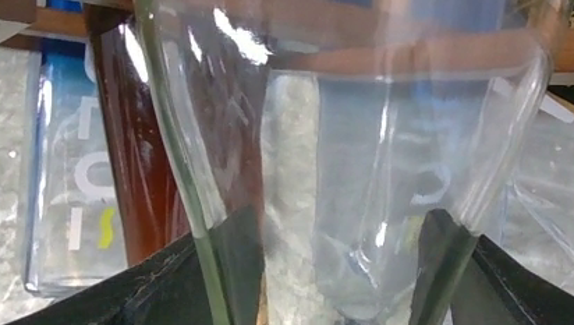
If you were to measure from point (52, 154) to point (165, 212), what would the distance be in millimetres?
93

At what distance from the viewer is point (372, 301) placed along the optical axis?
0.102m

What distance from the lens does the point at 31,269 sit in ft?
0.903

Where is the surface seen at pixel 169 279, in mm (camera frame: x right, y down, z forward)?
(-19, 19, 103)

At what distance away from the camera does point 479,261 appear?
10.6cm

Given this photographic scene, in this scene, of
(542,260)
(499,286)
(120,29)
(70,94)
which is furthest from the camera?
(542,260)

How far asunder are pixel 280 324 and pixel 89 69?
7.72 inches

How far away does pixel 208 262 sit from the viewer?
12.4 centimetres

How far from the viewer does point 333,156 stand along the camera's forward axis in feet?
0.319

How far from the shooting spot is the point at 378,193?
0.098 m

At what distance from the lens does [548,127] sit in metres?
0.300

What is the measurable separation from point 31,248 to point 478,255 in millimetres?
222

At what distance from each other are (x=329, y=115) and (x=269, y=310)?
0.035 m

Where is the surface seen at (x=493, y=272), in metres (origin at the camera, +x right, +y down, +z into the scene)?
(0.035, 0.019, 0.099)

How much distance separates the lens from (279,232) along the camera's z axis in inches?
3.99

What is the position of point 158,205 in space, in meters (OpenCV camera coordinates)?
(-0.042, 0.014, 0.206)

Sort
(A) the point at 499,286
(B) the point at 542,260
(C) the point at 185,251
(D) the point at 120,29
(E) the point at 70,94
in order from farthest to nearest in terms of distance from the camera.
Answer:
(B) the point at 542,260 → (E) the point at 70,94 → (D) the point at 120,29 → (C) the point at 185,251 → (A) the point at 499,286

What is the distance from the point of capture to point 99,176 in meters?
0.275

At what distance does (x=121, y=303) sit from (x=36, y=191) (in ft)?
0.663

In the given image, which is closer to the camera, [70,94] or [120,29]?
[120,29]

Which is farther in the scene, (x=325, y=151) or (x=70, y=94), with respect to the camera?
(x=70, y=94)

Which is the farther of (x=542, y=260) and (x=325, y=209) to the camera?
(x=542, y=260)

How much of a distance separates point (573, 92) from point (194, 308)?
0.105 metres
